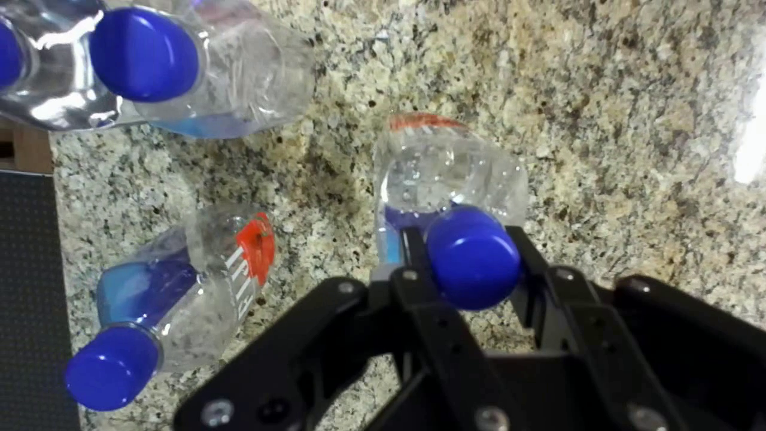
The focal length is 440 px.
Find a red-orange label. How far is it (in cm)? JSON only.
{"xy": [256, 235], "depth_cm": 29.9}
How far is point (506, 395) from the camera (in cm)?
7.4
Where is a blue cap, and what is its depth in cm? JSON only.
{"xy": [145, 60], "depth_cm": 14.4}
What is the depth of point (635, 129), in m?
0.33
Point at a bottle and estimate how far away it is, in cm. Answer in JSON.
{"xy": [176, 294], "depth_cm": 21.7}
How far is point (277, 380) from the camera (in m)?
0.09
